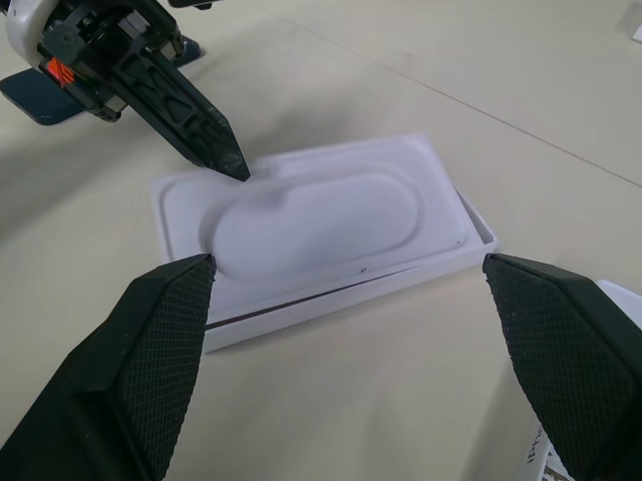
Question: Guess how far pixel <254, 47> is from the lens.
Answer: 15.2 in

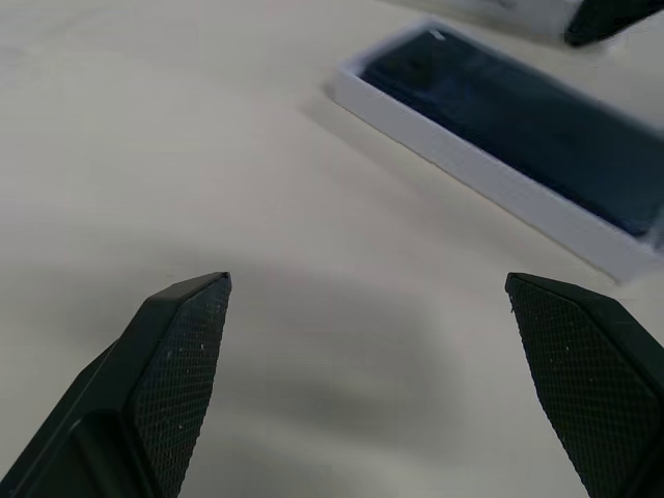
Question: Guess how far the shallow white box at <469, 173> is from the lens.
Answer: 7.5 in

